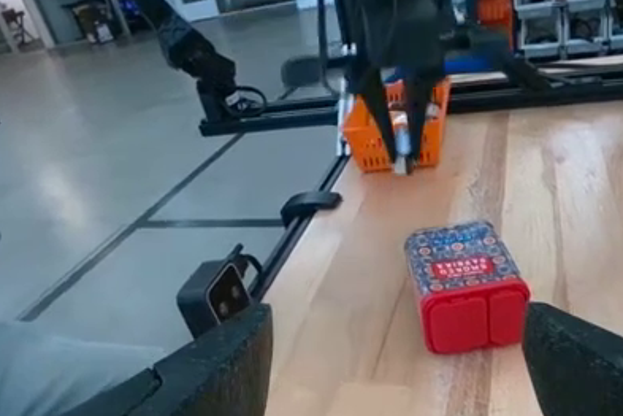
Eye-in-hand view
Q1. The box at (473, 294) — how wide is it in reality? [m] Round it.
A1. approximately 0.06 m

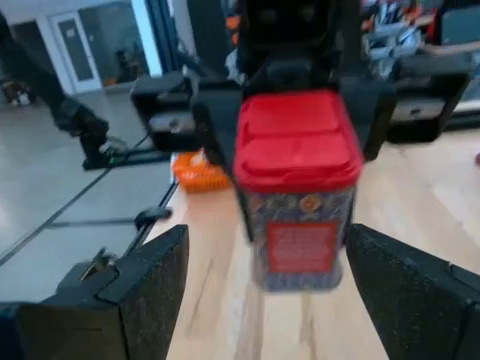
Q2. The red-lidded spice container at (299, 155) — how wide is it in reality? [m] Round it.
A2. approximately 0.04 m

